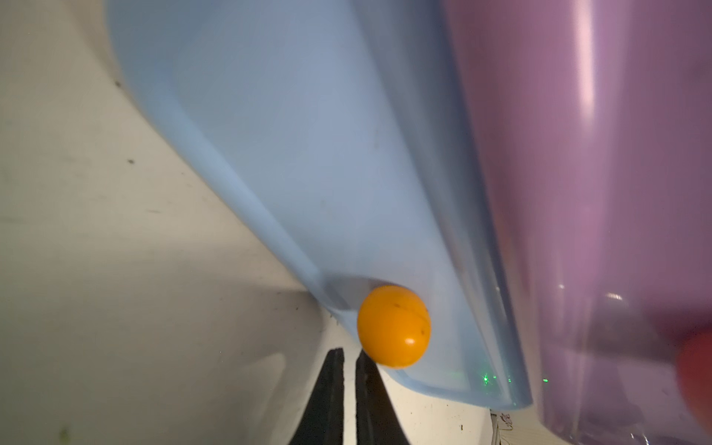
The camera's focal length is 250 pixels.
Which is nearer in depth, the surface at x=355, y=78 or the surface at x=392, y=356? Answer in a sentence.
Between the surface at x=355, y=78 and the surface at x=392, y=356, the one closer to the camera is the surface at x=355, y=78.
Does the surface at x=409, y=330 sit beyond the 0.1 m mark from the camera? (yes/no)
No
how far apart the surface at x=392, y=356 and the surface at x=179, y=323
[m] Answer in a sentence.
From the surface at x=392, y=356 to the surface at x=179, y=323 it is 0.059 m.
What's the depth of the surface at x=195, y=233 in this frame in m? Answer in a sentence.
As far as I can tell, the surface at x=195, y=233 is 0.069 m from the camera.
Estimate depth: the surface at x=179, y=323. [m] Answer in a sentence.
The distance from the camera to the surface at x=179, y=323 is 0.067 m.
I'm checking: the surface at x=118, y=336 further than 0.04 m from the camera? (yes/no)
Yes
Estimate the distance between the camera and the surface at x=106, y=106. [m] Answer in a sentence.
As far as I can tell, the surface at x=106, y=106 is 0.056 m from the camera.
